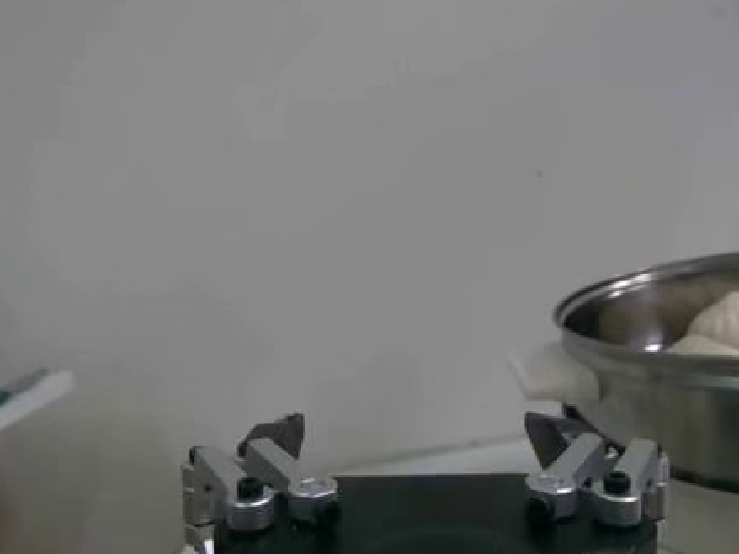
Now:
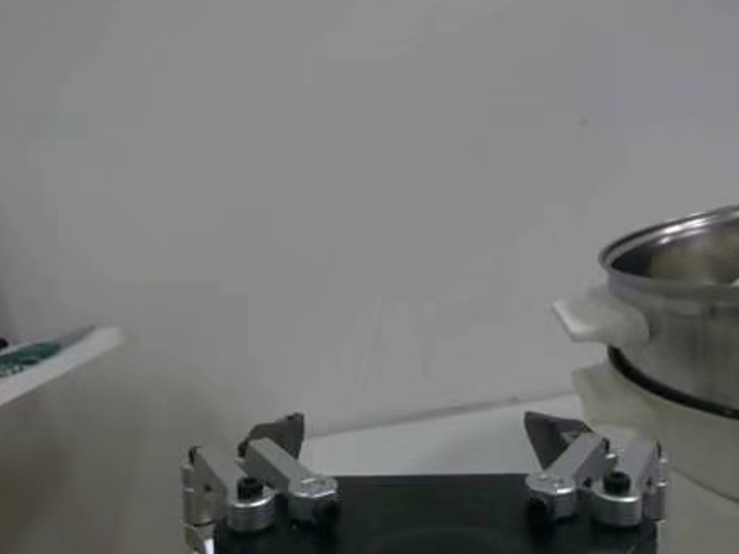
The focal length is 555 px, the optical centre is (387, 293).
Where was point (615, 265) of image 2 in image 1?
[568, 322]
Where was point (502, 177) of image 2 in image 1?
[463, 225]
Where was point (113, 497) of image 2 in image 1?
[61, 547]
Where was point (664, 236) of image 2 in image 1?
[614, 290]
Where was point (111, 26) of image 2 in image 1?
[75, 67]
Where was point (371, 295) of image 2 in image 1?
[333, 339]
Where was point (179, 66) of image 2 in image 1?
[143, 109]
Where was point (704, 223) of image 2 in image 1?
[651, 278]
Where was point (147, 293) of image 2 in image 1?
[104, 335]
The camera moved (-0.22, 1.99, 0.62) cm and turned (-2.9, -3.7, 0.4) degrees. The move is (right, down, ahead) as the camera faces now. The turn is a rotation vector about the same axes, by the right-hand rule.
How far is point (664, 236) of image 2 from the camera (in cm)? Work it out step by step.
Match in image 1: (614, 290)
Lens distortion: small
With the camera's turn undone = (614, 290) rotated by (2.9, 3.7, -0.4) degrees = (657, 260)
Disparity in y = 260 - 236 = 24 px
Pixels from centre = 260 - 293 = -33 px
Depth = (focal length · move down - pixels from centre · move ahead) / disparity = (555 · 1.99 - (-33) · 0.62) / 24 = (1104.45 - (-20.46)) / 24 = 1124.91 / 24 = 46.9 cm
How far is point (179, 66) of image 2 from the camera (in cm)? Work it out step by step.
Match in image 1: (143, 109)
Lens distortion: small
With the camera's turn undone = (143, 109) rotated by (2.9, 3.7, -0.4) degrees = (179, 84)
Disparity in y = 84 - 66 = 18 px
Pixels from centre = 84 - 293 = -209 px
Depth = (focal length · move down - pixels from centre · move ahead) / disparity = (555 · 1.99 - (-209) · 0.62) / 18 = (1104.45 - (-129.58)) / 18 = 1234.03 / 18 = 68.6 cm
